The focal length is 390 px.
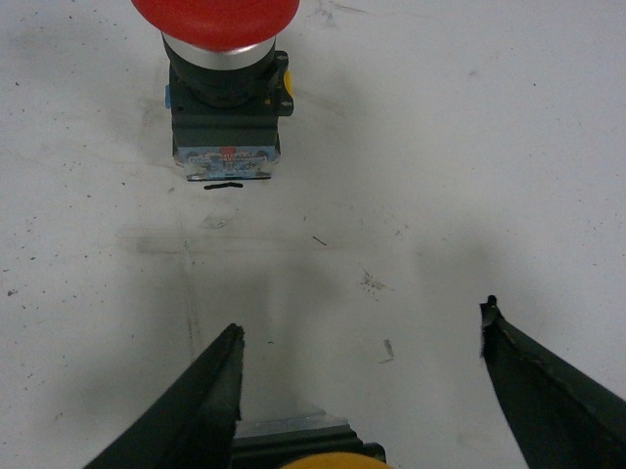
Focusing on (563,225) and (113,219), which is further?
(563,225)

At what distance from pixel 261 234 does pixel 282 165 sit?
0.101ft

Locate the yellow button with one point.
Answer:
[329, 460]

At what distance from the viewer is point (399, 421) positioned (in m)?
0.134

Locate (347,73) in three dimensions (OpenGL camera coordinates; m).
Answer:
(0.015, 0.075, -0.176)

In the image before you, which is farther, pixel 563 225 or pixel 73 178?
pixel 563 225

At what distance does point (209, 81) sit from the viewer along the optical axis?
0.100m

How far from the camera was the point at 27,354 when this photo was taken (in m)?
0.120

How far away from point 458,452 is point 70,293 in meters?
0.142

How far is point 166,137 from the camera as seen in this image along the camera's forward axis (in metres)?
0.151

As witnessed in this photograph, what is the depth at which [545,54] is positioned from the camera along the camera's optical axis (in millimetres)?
205

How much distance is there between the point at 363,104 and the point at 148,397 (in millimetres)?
142

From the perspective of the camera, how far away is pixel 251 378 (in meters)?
0.130

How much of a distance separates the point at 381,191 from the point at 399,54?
75mm

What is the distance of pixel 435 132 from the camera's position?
175 millimetres

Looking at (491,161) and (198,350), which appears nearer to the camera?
(198,350)

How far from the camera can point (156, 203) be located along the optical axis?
14.2 cm

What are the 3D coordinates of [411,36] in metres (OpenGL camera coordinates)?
(0.048, 0.100, -0.191)
